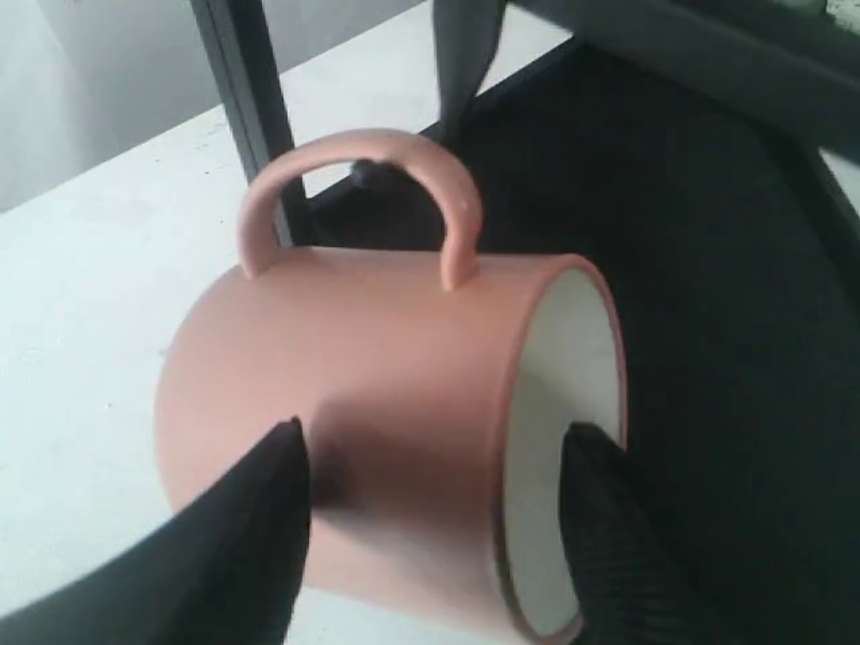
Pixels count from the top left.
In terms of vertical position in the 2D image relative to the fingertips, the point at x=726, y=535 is further down.
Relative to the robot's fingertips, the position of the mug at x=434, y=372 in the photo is higher.
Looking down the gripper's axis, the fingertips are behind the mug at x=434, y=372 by 7 millimeters.
